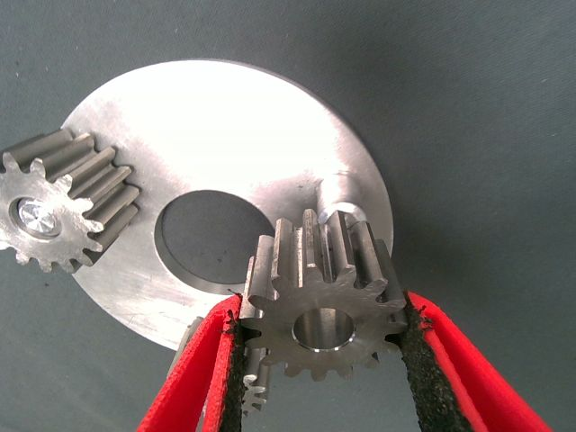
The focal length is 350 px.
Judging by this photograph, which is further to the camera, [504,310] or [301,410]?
[301,410]

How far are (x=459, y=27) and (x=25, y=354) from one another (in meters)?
0.258

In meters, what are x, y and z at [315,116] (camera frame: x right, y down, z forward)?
(0.008, -0.034, 0.112)

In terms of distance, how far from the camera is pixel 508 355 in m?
0.170

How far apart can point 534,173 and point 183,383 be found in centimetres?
13.2

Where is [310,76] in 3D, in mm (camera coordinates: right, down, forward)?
(6, -47, 113)

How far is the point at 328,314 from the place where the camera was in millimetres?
94

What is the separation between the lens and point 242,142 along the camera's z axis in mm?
118

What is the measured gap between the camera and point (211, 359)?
79 millimetres

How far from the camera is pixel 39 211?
105 millimetres

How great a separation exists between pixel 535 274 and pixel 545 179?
44mm

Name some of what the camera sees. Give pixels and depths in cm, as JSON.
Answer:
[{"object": "seated gear", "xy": [59, 211], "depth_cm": 10.3}, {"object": "free pin", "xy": [340, 201], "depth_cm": 10.1}]

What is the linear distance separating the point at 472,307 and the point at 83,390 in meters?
0.223

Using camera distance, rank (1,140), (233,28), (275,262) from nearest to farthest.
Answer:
(275,262) → (233,28) → (1,140)

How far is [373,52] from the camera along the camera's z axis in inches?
4.24

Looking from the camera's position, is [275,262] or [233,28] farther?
[233,28]

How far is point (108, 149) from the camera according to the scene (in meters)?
0.117

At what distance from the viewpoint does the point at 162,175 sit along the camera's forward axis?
126 millimetres
